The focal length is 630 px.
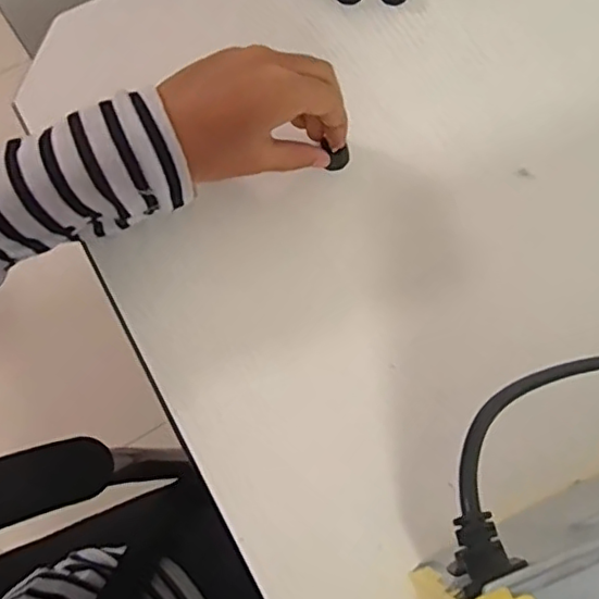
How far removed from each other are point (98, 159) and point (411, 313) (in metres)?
0.176

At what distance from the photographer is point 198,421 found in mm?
330

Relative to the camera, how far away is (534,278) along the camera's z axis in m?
0.346

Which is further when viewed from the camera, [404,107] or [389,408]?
[404,107]

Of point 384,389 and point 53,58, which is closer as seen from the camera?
point 384,389

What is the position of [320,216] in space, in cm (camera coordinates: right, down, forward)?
(1.2, -4.8, 36.9)

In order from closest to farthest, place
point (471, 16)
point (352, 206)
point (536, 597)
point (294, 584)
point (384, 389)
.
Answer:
point (536, 597) < point (294, 584) < point (384, 389) < point (352, 206) < point (471, 16)

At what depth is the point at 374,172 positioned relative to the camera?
0.375 metres

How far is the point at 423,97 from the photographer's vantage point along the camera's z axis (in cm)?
39.4

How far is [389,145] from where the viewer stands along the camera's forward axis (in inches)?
14.97

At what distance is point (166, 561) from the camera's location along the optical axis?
49.4cm

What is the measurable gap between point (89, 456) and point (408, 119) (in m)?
0.315

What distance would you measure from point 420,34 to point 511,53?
0.201 ft

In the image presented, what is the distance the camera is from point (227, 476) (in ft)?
1.049

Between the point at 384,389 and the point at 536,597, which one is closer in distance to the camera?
the point at 536,597

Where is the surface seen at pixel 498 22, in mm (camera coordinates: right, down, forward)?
(133, -186, 412)

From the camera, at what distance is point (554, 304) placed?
33.9 cm

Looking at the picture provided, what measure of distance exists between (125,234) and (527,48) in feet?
0.923

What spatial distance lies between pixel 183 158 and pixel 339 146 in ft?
0.328

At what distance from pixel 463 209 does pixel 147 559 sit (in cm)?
35.0

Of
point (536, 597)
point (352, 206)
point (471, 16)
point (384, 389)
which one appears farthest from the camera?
point (471, 16)

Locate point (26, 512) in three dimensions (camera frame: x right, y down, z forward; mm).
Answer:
(-176, 138, 431)

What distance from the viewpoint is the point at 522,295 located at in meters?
0.342
